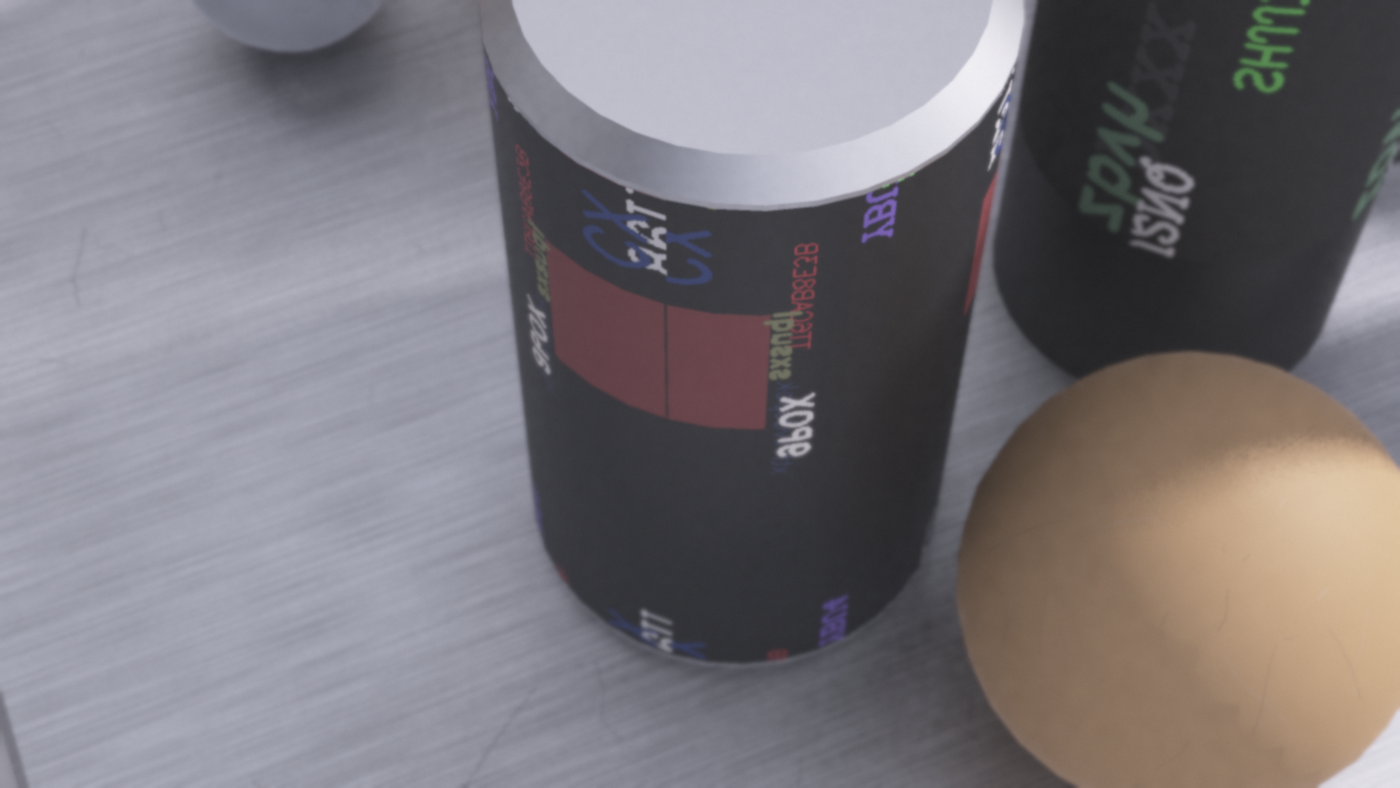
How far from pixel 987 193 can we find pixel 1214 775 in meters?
0.085

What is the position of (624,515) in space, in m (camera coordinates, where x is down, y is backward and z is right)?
(0.017, -0.317, -0.011)

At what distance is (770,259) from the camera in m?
0.260

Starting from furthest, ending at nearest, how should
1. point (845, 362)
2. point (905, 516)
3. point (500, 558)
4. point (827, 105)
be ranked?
point (500, 558) → point (905, 516) → point (845, 362) → point (827, 105)

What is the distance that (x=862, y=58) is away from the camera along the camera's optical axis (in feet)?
0.850

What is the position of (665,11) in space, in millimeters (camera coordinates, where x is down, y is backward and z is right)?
(-45, -263, -4)

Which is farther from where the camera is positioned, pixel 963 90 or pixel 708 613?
pixel 708 613

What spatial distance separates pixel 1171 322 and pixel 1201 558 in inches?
3.10

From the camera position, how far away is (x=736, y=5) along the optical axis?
0.865 ft

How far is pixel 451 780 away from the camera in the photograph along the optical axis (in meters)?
0.340

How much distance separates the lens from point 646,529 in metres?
0.317

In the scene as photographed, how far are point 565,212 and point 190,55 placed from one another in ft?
0.591

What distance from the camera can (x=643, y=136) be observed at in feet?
0.828

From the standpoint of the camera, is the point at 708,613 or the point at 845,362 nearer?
the point at 845,362

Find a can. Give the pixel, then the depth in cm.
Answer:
(743, 297), 26.6 cm

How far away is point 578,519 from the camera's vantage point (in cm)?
32.9

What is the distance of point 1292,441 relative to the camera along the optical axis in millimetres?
297

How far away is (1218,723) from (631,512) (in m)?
0.085
